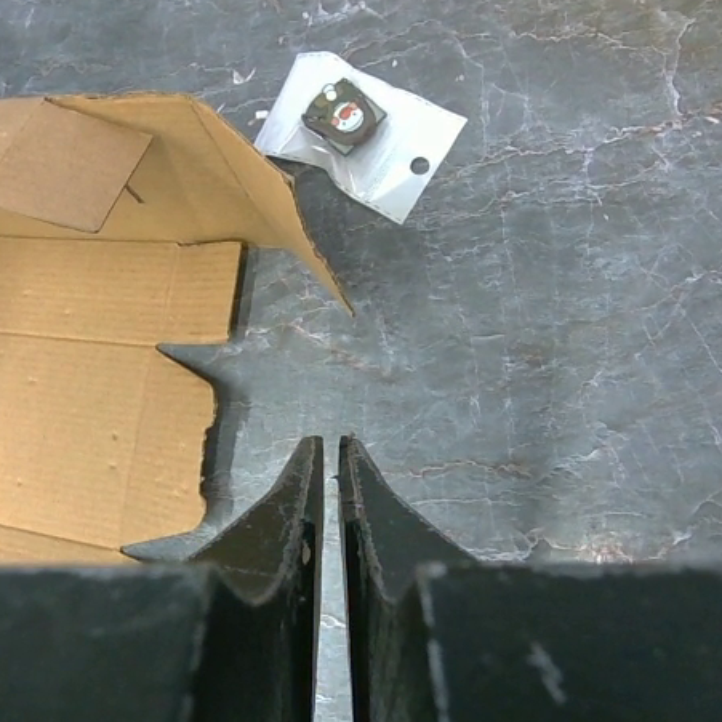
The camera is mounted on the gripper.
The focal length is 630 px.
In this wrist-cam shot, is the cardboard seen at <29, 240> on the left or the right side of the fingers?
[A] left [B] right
[A] left

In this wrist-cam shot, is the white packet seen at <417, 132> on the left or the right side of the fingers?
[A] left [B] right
[B] right

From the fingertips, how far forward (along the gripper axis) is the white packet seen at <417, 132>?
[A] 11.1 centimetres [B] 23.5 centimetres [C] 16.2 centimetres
[C] 16.2 centimetres

